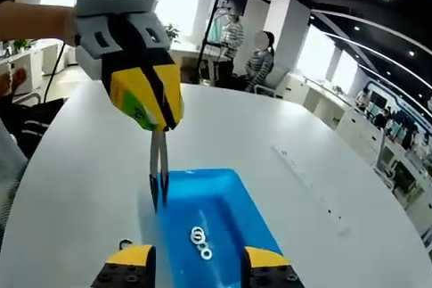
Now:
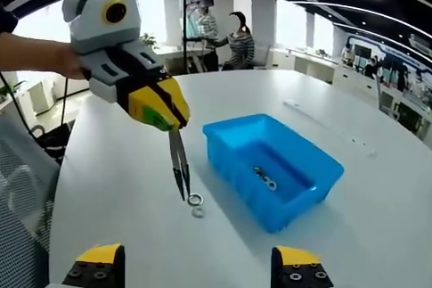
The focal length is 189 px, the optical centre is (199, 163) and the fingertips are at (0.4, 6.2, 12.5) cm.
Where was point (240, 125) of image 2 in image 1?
[198, 177]
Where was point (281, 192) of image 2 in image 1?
[214, 263]
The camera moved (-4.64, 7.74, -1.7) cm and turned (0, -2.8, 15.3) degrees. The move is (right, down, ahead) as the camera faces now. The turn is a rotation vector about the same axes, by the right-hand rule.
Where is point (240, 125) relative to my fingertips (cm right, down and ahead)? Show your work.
In image 1: (198, 177)
Lens distortion: small
Without the rotation = (198, 177) rotated by (0, 2.8, -15.3) degrees = (211, 176)
Disparity in y = 176 - 125 = 51 px
Pixels from centre = 176 - 163 = 13 px
Depth = (focal length · move down - pixels from centre · move ahead) / disparity = (189 · 7.74 - 13 · (-1.7)) / 51 = (1462.86 - (-22.1)) / 51 = 1484.96 / 51 = 29.1 cm
Right of the camera ≈ 6.5 cm
Down from the camera ≈ -6.1 cm
Offset = (right, down, depth) - fingertips = (6.5, -6.1, 29.1) - (0.4, 6.2, 12.5) = (6.1, -12.3, 16.6) cm
Between the fingers? no
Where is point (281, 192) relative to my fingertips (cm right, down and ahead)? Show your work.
In image 1: (214, 263)
Lens distortion: too large to triangulate
Estimated depth ≈ 22.7 cm
Right of the camera ≈ 10.7 cm
Down from the camera ≈ 3.7 cm
Offset = (right, down, depth) - fingertips = (10.7, 3.7, 22.7) - (0.4, 6.2, 12.5) = (10.3, -2.5, 10.2) cm
Between the fingers? no
